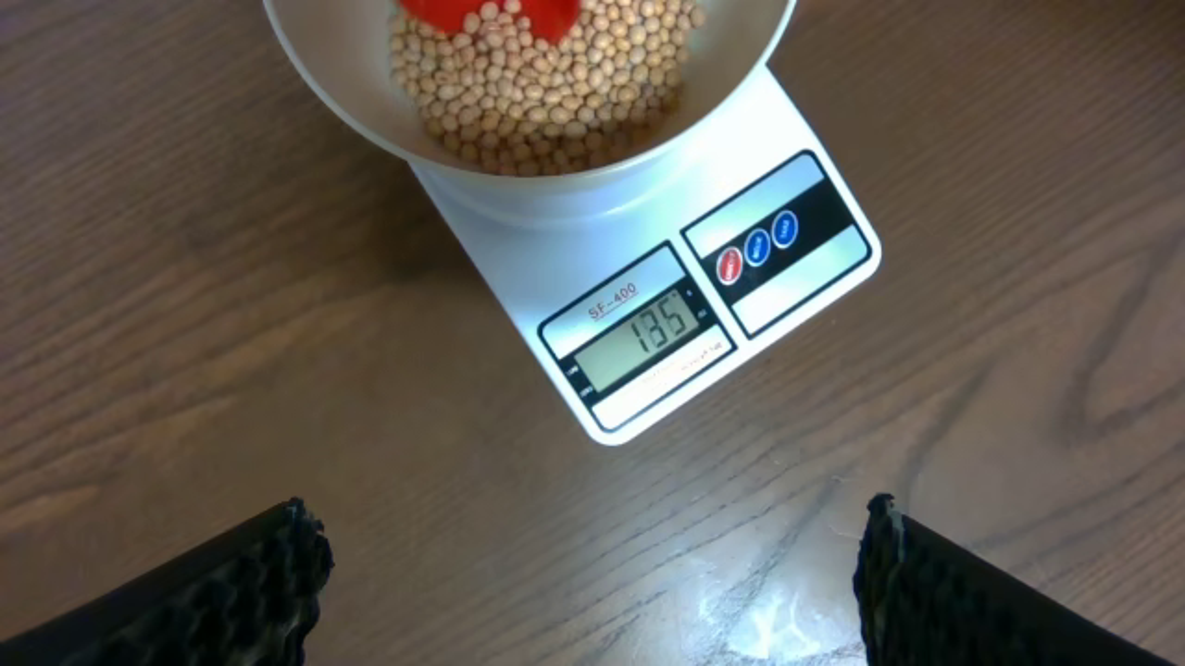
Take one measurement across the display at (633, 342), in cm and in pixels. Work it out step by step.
Actual size ≈ 5.2 cm
Edge pixels: (585, 375), (688, 306)
Size in pixels = √((688 − 585)² + (375 − 306)²) = 124 px
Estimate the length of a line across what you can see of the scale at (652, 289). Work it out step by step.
Actual size ≈ 15.0 cm
Edge pixels: (508, 312), (802, 119)
Size in pixels = √((802 − 508)² + (312 − 119)²) = 352 px
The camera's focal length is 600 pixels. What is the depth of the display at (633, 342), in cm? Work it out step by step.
Distance from the camera = focal length × actual size ÷ size in pixels = 600 × 5.2 ÷ 124 = 25.2 cm
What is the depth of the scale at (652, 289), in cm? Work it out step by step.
Distance from the camera = focal length × actual size ÷ size in pixels = 600 × 15.0 ÷ 352 = 25.6 cm
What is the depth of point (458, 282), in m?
0.273
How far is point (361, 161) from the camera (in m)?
0.276
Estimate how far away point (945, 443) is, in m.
0.269
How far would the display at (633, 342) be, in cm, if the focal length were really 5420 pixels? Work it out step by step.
Distance from the camera = focal length × actual size ÷ size in pixels = 5420 × 5.2 ÷ 124 = 227.3 cm
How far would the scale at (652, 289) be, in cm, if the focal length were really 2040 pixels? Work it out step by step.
Distance from the camera = focal length × actual size ÷ size in pixels = 2040 × 15.0 ÷ 352 = 86.9 cm
